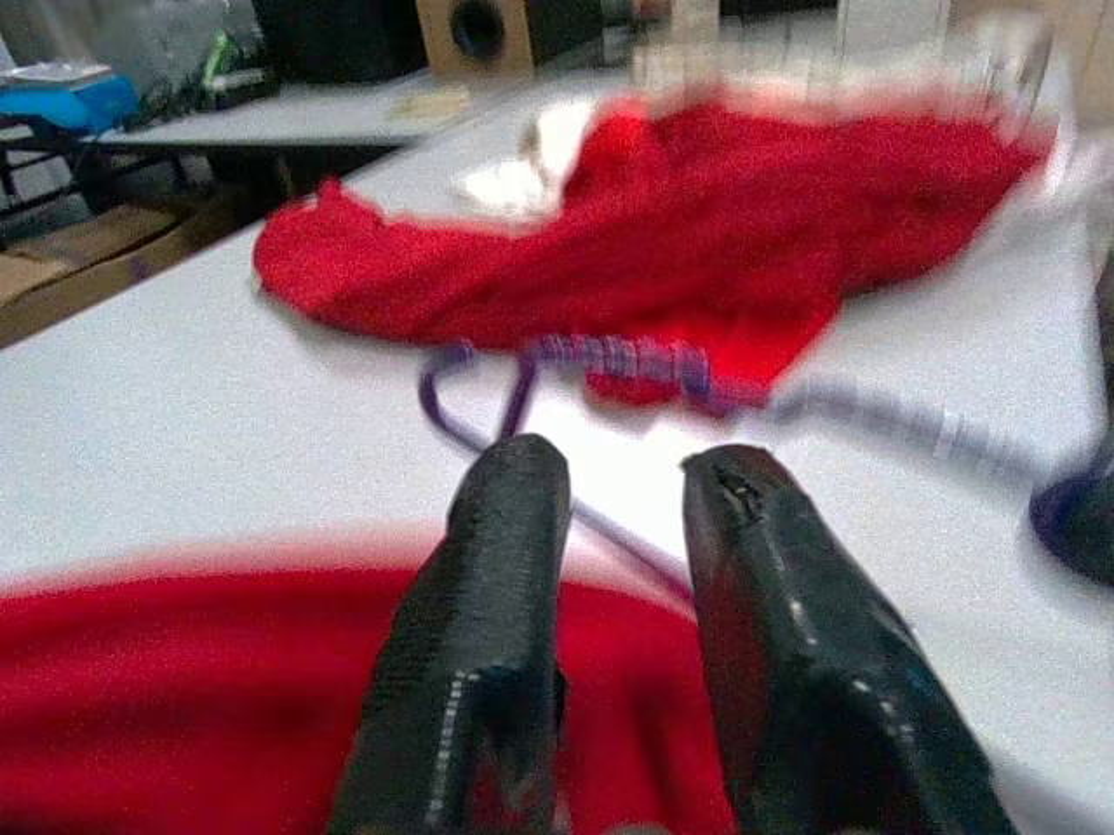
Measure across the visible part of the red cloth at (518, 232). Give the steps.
Physical span ≈ 49.5 cm
Edges: (270, 220), (955, 255)
Apparent span = √((955 - 270)² + (255 - 220)²) = 686 px
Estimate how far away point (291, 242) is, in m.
0.536
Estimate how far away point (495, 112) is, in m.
0.898
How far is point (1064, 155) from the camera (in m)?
0.491
